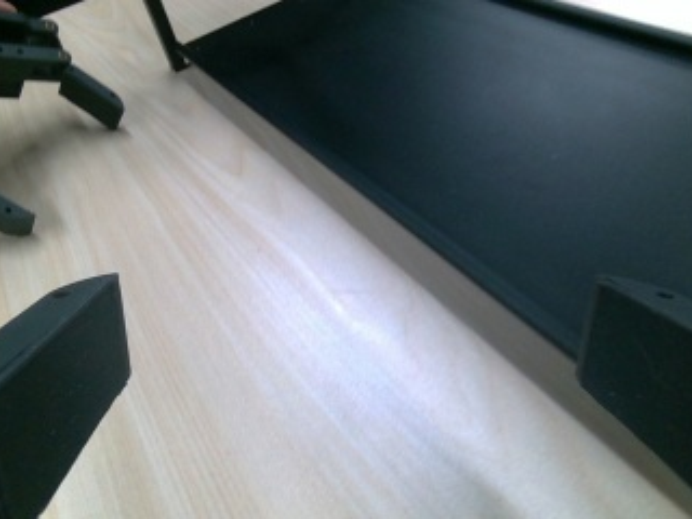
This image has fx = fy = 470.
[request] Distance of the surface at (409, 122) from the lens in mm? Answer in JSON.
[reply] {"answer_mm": 251}
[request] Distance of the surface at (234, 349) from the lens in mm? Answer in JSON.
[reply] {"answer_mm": 181}
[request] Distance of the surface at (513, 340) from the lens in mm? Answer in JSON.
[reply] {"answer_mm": 174}
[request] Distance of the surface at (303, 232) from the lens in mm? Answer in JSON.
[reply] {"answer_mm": 216}
